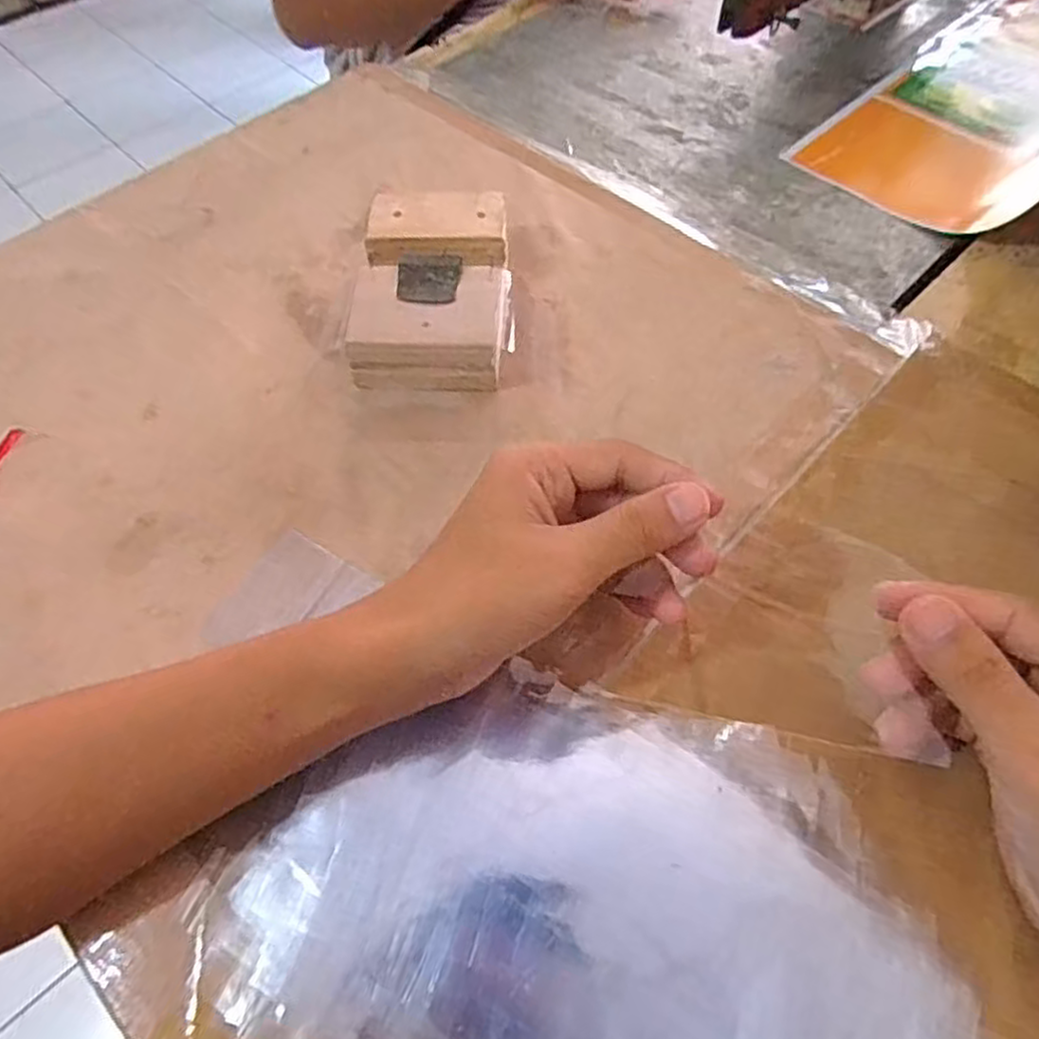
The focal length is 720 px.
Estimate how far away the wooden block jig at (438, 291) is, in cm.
41.5
